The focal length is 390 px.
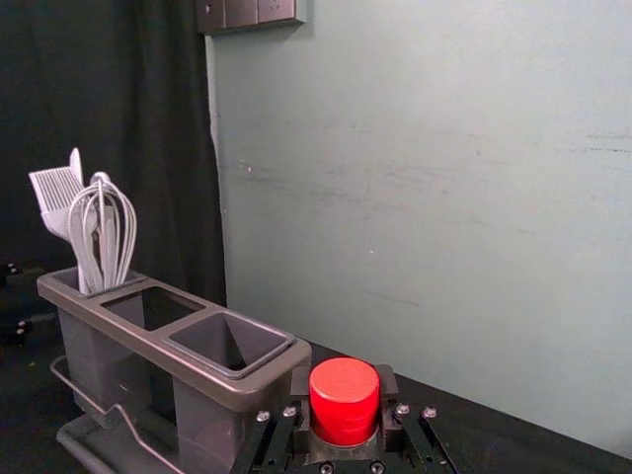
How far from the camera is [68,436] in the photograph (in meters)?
0.338

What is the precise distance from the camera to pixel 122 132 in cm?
82.9

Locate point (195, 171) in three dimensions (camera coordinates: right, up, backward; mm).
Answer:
(-285, 158, -921)

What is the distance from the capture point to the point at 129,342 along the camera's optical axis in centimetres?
23.7

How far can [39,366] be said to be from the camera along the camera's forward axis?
0.453 metres

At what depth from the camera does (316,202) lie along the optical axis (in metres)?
0.834

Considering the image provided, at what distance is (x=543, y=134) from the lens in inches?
22.96

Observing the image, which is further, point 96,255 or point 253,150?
point 253,150

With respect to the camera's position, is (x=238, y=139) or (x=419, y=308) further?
(x=238, y=139)

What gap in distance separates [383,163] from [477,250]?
0.758ft

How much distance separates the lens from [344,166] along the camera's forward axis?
778 millimetres

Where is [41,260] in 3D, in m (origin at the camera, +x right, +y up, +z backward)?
(-0.560, -0.046, -0.789)

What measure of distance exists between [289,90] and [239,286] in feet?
1.669

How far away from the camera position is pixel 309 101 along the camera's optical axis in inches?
30.93

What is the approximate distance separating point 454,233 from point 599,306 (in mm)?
244

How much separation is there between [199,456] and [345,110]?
65.0 cm

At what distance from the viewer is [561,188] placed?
58.8 cm

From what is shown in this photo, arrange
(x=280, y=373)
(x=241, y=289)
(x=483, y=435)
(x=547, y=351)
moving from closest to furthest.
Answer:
(x=280, y=373), (x=483, y=435), (x=547, y=351), (x=241, y=289)

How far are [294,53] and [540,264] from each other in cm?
60.0

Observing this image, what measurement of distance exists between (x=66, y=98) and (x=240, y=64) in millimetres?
353

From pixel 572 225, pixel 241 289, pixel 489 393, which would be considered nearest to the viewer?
pixel 572 225

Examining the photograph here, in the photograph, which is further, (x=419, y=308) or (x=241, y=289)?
(x=241, y=289)

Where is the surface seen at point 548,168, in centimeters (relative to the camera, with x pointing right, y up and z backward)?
(35.7, 10.7, -59.0)
